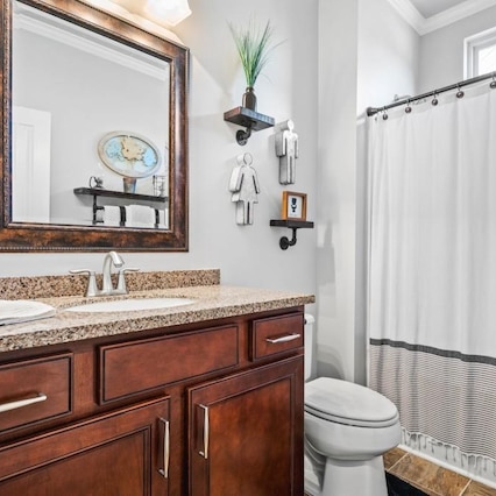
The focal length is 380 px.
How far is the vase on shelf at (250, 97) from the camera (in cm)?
179.7
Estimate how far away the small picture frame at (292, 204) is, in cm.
198.2
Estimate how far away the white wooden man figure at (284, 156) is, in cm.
200.4
